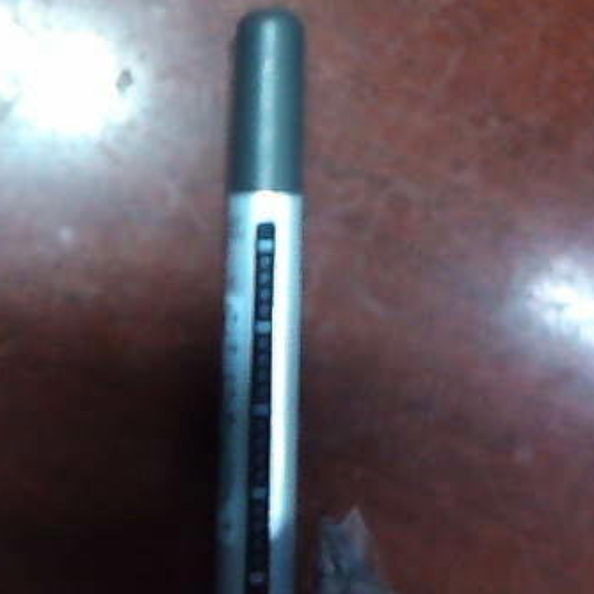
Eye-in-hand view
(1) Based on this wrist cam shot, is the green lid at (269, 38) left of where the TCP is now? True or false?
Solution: False.
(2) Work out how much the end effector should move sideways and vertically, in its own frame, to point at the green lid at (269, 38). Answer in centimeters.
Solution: Right: 1.8 cm, then up: 4.8 cm.
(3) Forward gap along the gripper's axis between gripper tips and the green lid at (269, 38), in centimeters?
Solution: 3.7 cm.
